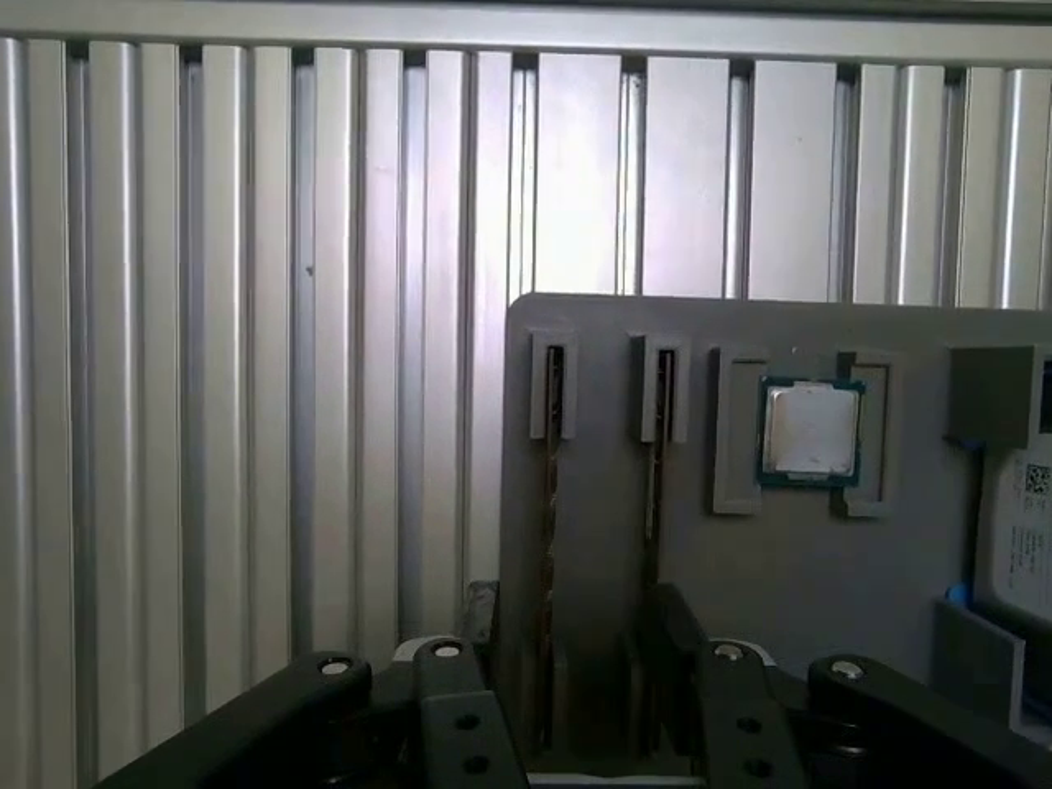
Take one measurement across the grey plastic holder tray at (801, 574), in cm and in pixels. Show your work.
Physical span ≈ 17.1 cm
Edges: (503, 508), (972, 521)
Span in pixels = sqrt((972 - 503)^2 + (521 - 508)^2) = 469 px
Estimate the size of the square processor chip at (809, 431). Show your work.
Physical span ≈ 3.7 cm
Edges: (807, 486), (812, 379)
Span in pixels = sqrt((812 - 807)^2 + (486 - 379)^2) = 107 px
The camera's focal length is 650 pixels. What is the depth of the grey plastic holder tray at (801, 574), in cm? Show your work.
Distance from the camera = focal length * physical span / span in pixels = 650 * 17.1 / 469 = 23.7 cm
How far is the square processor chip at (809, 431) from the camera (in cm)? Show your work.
Distance from the camera = focal length * physical span / span in pixels = 650 * 3.7 / 107 = 22.5 cm
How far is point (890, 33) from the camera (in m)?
0.233
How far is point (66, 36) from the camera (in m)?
0.229
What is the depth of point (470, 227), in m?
0.235
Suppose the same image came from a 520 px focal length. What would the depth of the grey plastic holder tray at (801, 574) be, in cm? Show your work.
Distance from the camera = focal length * physical span / span in pixels = 520 * 17.1 / 469 = 19.0 cm
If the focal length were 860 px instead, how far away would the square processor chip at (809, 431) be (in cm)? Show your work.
Distance from the camera = focal length * physical span / span in pixels = 860 * 3.7 / 107 = 29.7 cm
